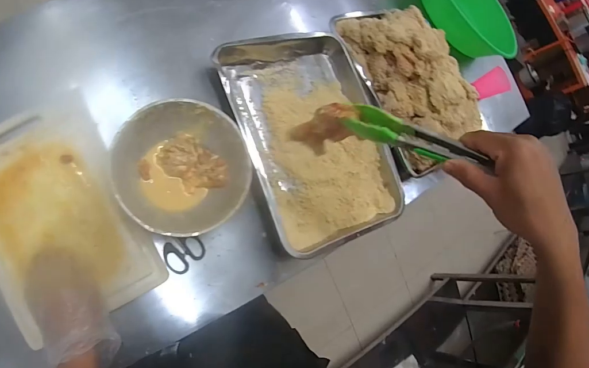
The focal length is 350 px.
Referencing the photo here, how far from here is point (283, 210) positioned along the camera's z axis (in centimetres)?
57.7

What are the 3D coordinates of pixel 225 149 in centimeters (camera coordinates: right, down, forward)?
(-10.2, -5.3, 52.8)

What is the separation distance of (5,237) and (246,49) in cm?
52.5

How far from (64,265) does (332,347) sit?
53.41 inches

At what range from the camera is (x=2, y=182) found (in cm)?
39.3

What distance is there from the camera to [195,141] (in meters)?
0.531

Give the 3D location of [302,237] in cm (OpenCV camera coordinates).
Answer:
(1.4, 8.5, 56.3)

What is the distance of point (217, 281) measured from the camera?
52.7 cm

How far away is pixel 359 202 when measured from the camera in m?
0.639

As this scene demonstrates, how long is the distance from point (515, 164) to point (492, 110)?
3.373ft

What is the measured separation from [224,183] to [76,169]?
228mm

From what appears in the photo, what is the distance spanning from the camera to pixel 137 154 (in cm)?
48.4

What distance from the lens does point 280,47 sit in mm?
655

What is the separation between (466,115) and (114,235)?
68.9cm

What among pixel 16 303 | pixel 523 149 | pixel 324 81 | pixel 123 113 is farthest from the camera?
pixel 324 81

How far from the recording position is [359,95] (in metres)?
0.683

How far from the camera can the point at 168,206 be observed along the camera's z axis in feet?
1.595

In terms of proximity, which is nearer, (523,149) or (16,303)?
(523,149)

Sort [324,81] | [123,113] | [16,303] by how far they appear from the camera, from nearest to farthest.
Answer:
1. [16,303]
2. [123,113]
3. [324,81]

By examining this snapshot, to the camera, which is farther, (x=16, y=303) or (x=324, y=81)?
(x=324, y=81)

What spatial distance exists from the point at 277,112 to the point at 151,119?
23.4cm

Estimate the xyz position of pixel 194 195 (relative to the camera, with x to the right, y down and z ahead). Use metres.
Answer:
(-0.149, 0.017, 0.513)
